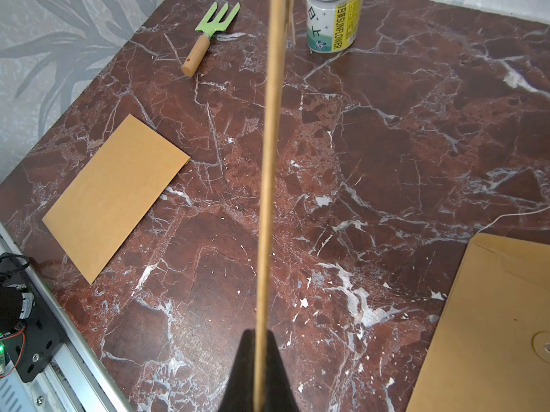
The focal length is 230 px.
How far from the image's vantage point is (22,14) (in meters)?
0.39

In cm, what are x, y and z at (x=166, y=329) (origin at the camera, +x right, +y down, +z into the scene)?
(-14.2, 15.0, 29.0)

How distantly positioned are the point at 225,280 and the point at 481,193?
327mm

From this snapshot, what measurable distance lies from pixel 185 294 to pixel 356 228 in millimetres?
238

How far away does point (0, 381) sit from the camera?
0.29 metres

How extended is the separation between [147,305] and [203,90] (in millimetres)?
344

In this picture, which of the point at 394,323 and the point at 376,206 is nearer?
the point at 394,323

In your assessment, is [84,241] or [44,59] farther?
[44,59]

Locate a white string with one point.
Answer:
(523, 214)

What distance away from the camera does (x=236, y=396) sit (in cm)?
6.2

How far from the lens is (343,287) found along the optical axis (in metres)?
0.28

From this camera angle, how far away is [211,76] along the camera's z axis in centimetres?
42.4

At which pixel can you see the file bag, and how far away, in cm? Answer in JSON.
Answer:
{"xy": [512, 321], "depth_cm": 25.5}

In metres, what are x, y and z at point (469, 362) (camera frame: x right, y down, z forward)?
(0.192, 0.145, 0.248)

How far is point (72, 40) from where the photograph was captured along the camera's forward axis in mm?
463

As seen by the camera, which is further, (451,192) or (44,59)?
(44,59)

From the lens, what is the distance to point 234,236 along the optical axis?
31.8cm

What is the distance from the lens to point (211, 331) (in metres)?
0.28

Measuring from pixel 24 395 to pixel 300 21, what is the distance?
0.69m
